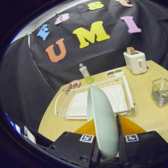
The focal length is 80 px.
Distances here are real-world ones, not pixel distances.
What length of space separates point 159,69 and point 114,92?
0.44 meters

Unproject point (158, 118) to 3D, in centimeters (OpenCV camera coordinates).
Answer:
(25.6, 15.4, 14.0)

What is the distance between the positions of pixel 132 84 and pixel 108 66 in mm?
410

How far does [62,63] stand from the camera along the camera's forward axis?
2.810 ft

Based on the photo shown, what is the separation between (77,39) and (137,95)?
79.5cm

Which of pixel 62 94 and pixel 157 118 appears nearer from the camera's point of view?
pixel 157 118

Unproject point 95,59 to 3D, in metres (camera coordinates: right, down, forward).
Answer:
(0.104, -0.293, 0.734)

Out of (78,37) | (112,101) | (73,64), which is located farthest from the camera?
(73,64)

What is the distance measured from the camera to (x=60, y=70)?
36.03 inches

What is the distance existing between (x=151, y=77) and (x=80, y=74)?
716mm

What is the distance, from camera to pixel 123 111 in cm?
21.1

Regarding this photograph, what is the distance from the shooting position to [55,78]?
39.81 inches

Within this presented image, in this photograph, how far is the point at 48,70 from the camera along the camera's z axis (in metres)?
0.96

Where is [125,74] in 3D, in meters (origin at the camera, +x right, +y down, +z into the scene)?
(0.321, -0.088, 0.527)

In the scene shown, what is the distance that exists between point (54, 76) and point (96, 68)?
60.3 centimetres

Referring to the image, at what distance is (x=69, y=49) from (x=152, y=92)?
85.0 cm

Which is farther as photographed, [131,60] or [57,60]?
[57,60]

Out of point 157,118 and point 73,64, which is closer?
point 157,118

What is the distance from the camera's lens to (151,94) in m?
0.25

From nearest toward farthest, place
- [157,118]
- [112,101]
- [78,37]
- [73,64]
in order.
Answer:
1. [157,118]
2. [112,101]
3. [78,37]
4. [73,64]

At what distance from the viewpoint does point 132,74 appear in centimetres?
48.5

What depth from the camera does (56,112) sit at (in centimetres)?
53.5

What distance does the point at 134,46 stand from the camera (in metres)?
0.53
